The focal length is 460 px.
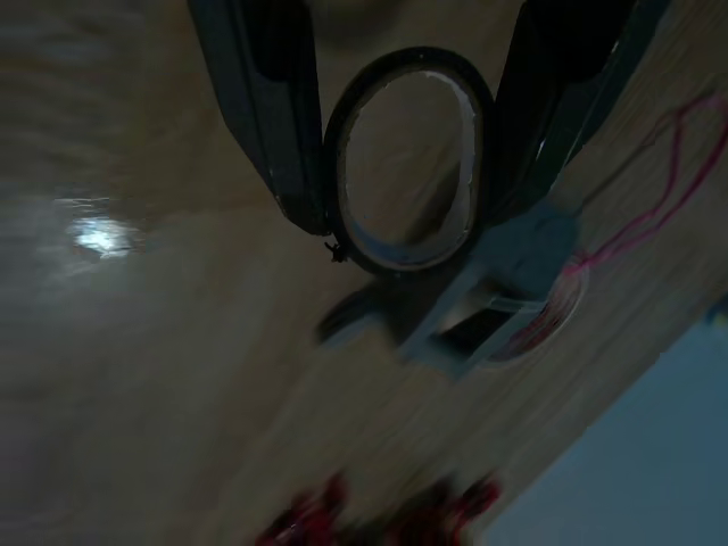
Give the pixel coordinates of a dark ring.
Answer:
(405, 158)

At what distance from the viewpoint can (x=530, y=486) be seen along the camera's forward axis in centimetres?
82.8
